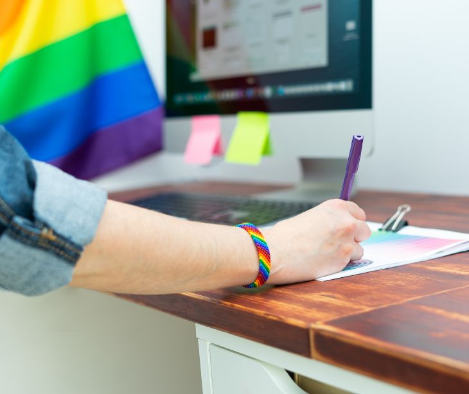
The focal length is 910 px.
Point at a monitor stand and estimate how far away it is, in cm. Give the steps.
Location: (314, 181)
Edge pixels: (256, 197), (344, 169)
Size in the image = √((344 − 256)² + (197 − 169)²) = 92 px
Actual size ≈ 15.0 cm
Depth = focal length × actual size ÷ size in the image = 910 × 15.0 ÷ 92 = 148.4 cm
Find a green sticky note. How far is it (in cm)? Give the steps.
Location: (249, 139)
Edge pixels: (240, 163), (260, 112)
Size in the image = √((260 − 240)² + (163 − 112)²) = 55 px
Actual size ≈ 8.5 cm
Depth = focal length × actual size ÷ size in the image = 910 × 8.5 ÷ 55 = 140.6 cm
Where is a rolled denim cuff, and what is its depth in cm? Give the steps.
Location: (67, 203)
Edge pixels: (33, 160), (95, 232)
Size in the image = √((95 − 33)² + (232 − 160)²) = 95 px
Actual size ≈ 8.6 cm
Depth = focal length × actual size ÷ size in the image = 910 × 8.6 ÷ 95 = 82.4 cm
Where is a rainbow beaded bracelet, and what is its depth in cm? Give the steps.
Location: (261, 254)
Edge pixels: (252, 223), (263, 283)
Size in the image = √((263 − 252)² + (283 − 223)²) = 61 px
Actual size ≈ 6.3 cm
Depth = focal length × actual size ÷ size in the image = 910 × 6.3 ÷ 61 = 94.0 cm
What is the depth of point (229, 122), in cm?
147.6
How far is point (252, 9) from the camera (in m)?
1.423
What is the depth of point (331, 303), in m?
0.873
